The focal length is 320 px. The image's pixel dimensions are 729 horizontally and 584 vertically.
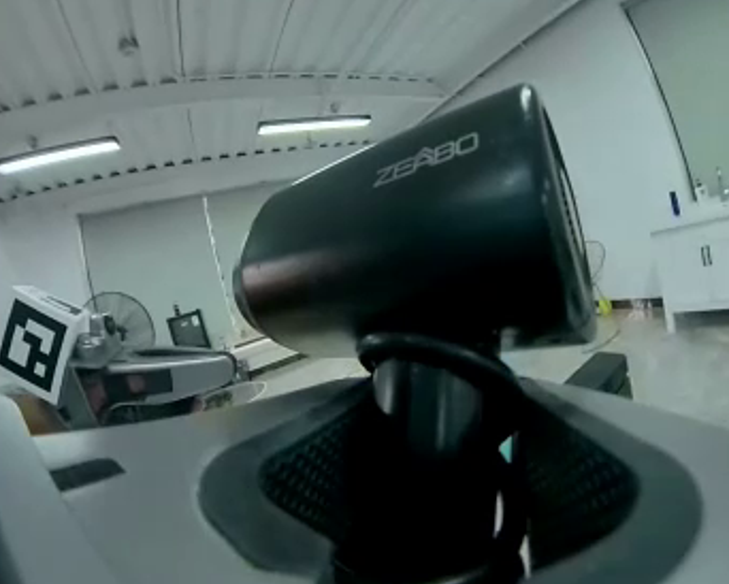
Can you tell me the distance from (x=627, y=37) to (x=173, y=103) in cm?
361.9

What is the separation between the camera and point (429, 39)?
88.59 inches

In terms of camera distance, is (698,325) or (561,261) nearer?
(561,261)

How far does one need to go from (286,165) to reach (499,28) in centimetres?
336.8

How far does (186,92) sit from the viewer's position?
2217 mm

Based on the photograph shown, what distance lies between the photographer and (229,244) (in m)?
4.417

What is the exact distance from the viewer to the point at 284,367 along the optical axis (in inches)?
172.88

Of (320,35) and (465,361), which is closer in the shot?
(465,361)

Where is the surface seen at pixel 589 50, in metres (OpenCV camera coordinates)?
(1.756, -1.947, 1.712)

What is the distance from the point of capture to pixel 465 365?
8.5 centimetres

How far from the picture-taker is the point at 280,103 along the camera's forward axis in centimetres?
301.9

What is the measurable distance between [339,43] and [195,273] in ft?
11.064

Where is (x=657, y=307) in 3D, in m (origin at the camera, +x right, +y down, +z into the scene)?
(2.287, 0.243, 1.929)

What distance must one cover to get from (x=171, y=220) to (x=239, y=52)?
275.5 centimetres

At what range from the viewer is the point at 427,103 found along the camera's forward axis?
3397 mm

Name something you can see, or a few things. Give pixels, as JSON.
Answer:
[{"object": "dryer", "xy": [414, 233]}]

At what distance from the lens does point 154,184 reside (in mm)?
3891

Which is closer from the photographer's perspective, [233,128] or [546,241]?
[546,241]
